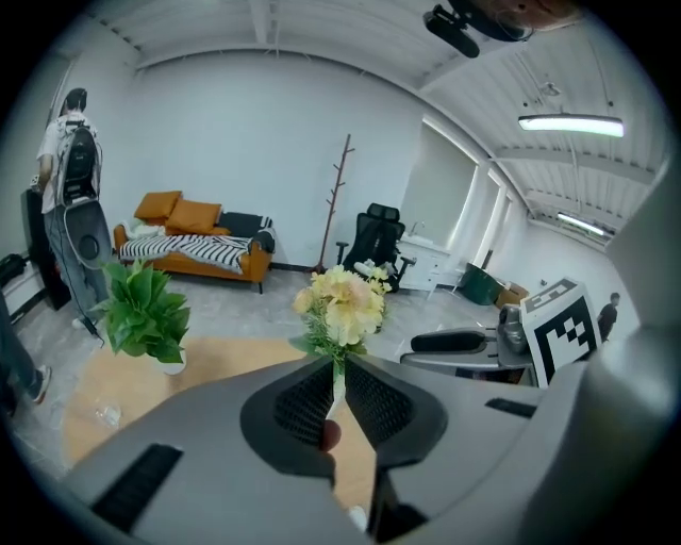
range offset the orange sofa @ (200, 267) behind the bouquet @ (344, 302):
0.9 metres.
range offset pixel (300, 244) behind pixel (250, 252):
0.7 metres.
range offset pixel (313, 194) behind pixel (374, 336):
0.4 metres.
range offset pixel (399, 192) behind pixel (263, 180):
0.4 metres.
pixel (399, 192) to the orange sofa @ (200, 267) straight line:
2.3 metres.
